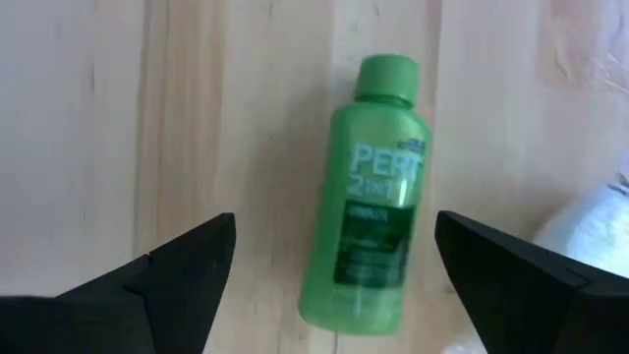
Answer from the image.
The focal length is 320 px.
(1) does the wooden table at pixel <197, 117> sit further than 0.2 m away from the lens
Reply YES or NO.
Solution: NO.
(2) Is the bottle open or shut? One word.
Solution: shut
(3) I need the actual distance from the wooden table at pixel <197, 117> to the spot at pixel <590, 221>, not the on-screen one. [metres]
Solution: 0.15 m.
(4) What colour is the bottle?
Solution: green
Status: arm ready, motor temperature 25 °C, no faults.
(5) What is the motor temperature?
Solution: 25 °C
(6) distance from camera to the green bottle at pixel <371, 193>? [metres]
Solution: 0.11 m.
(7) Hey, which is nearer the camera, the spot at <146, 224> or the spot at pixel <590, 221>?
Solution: The spot at pixel <590, 221>.
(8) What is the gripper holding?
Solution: nothing
